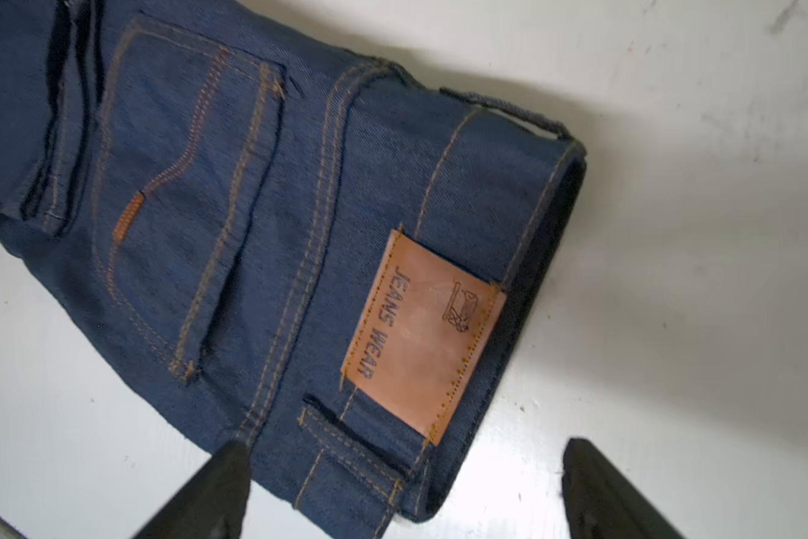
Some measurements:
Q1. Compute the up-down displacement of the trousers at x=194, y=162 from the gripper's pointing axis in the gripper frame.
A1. 22 mm up

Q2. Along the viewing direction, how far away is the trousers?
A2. 215 mm

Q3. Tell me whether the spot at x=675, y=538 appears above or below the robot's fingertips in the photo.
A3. below

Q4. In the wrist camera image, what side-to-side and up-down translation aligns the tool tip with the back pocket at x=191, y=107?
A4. 108 mm left, 46 mm up

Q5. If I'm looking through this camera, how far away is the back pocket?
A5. 212 mm

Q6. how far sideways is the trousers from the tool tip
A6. 108 mm left

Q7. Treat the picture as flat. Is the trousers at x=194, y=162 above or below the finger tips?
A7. above

